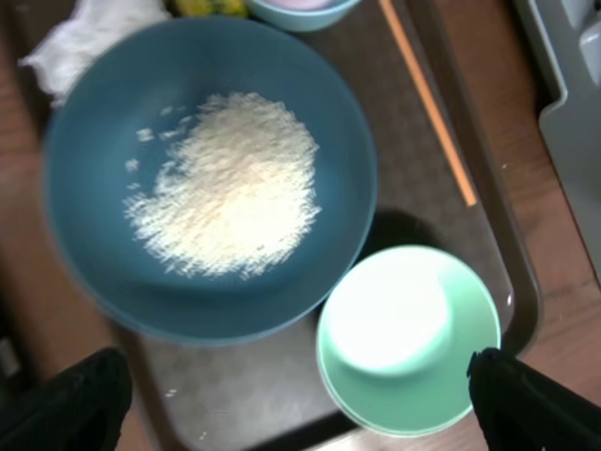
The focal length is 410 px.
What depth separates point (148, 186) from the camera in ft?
0.948

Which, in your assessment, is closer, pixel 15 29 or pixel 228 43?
pixel 228 43

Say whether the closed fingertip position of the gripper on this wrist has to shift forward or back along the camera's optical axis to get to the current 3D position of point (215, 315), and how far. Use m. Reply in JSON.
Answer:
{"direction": "forward", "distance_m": 0.173}

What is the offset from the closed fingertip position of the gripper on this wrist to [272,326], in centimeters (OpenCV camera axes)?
(-1.7, 2.9, 15.9)

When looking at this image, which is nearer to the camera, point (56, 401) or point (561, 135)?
point (56, 401)

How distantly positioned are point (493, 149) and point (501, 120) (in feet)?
0.078

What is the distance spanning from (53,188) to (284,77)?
0.534 feet

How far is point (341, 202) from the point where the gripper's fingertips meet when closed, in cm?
19.5

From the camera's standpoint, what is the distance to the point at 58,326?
285mm

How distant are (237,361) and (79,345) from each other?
0.368ft

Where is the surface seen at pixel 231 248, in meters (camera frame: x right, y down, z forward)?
(-0.050, 0.017, 0.293)

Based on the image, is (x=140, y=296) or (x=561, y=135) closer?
(x=140, y=296)

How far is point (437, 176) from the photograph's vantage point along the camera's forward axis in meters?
0.309

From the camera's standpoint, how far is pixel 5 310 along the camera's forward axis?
280mm

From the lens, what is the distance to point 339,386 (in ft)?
0.898

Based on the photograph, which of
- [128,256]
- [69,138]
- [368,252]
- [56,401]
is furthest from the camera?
[368,252]

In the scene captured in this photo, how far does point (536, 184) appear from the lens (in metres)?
0.319

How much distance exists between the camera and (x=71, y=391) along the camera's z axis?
2.96 inches

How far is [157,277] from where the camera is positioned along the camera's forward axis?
0.283 meters

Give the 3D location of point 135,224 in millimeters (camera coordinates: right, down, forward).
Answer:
(-116, 0, 285)

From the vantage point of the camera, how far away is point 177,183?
11.42 inches

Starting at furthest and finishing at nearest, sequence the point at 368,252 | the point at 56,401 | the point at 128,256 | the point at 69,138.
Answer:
the point at 368,252
the point at 128,256
the point at 69,138
the point at 56,401

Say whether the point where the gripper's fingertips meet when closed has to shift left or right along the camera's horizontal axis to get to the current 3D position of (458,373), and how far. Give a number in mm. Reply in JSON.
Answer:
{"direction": "right", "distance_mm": 112}

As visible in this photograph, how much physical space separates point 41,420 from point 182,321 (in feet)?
0.648

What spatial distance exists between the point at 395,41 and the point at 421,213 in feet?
0.433

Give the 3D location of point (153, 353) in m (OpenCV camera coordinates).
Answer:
(-0.105, 0.091, 0.288)

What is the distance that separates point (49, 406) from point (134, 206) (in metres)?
0.234
